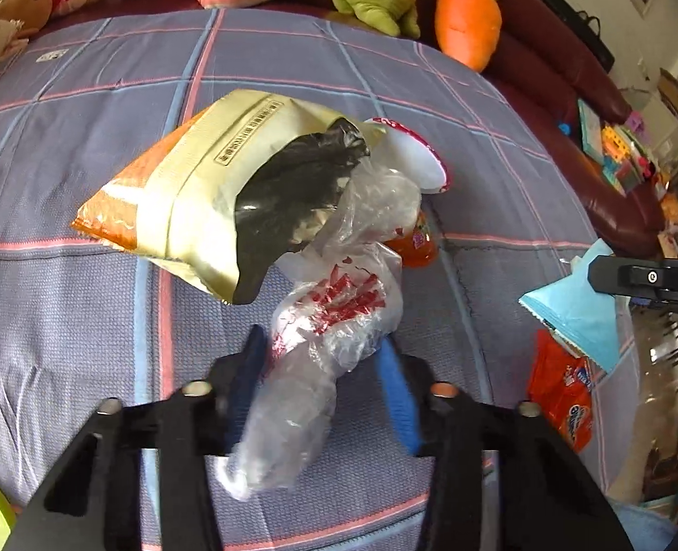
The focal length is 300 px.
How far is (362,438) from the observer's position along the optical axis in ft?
0.407

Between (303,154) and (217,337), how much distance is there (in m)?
0.085

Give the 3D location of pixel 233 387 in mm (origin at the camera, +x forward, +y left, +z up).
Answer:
(76, 29, -32)

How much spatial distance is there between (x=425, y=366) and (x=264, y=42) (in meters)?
0.359

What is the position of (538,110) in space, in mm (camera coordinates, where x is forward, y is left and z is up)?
(847, -795, 619)

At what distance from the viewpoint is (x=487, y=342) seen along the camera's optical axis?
174 millimetres

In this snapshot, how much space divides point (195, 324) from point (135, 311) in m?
0.030

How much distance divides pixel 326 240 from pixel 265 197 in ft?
0.100

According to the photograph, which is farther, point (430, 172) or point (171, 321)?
point (430, 172)

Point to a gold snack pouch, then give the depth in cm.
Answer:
(189, 190), 8.2 cm

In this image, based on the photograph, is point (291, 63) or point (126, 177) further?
point (291, 63)

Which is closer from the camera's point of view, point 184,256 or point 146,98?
point 184,256

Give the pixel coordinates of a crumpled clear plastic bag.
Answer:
[327, 332]

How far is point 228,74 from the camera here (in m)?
0.210

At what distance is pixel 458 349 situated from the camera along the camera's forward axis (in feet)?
0.537

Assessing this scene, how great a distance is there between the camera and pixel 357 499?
110mm

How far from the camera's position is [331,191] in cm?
11.1

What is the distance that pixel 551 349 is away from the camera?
14.6cm

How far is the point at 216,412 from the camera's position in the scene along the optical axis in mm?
69
